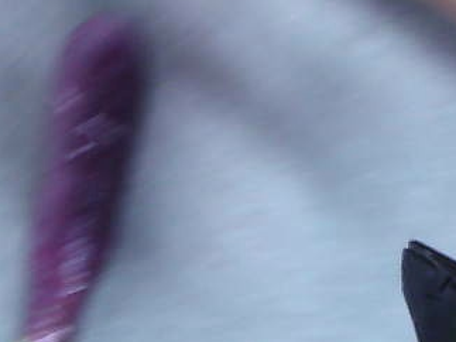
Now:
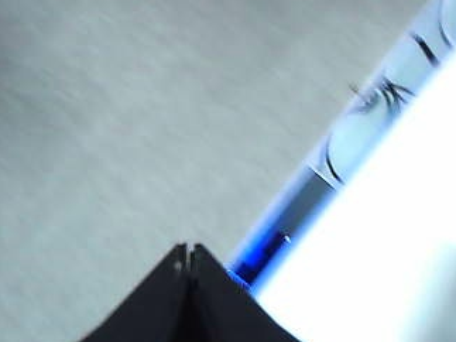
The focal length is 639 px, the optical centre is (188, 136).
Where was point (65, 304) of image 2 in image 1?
out of view
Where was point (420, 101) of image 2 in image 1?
out of view
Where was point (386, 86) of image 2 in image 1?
out of view
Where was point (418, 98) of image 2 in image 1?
out of view
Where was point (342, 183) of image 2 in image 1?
out of view
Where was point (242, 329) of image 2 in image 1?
on the gripper
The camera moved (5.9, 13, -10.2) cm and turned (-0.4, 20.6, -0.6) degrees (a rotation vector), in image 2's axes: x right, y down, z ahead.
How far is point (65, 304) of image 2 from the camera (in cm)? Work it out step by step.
In image 1: out of view, so can't triangulate
Estimated depth ≈ 36.5 cm
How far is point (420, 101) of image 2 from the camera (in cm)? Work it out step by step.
In image 1: out of view, so can't triangulate
Estimated depth ≈ 43.0 cm
